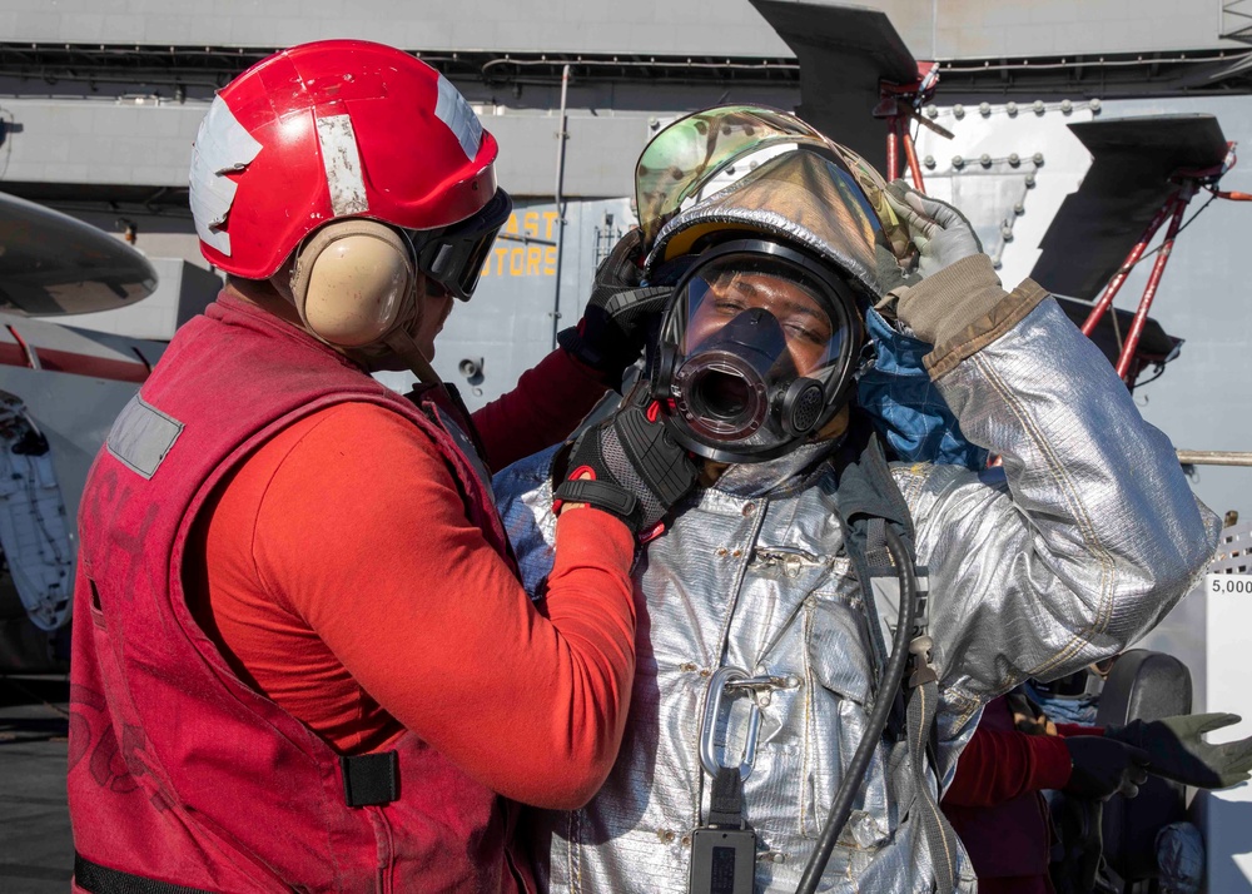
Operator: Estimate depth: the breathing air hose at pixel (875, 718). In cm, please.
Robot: Looks like 125.8 cm.
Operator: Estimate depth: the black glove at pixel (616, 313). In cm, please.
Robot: Looks like 160.5 cm.
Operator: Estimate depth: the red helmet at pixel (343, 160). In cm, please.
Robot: Looks like 123.1 cm.
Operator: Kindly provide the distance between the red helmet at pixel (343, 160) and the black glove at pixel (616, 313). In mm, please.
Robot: Approximately 443 mm.
